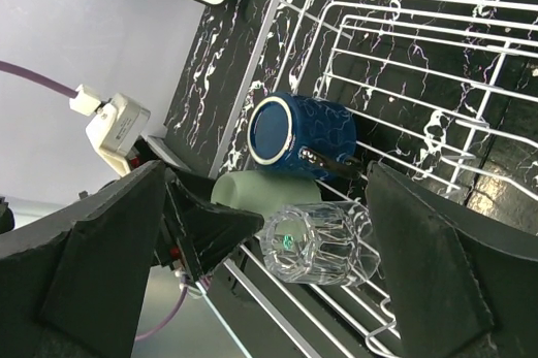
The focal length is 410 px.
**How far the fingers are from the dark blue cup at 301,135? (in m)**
0.236 m

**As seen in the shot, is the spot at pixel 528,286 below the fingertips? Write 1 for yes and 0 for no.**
1

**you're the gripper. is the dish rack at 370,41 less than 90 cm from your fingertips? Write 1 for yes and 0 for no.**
1

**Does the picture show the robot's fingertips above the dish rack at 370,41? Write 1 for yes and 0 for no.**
0

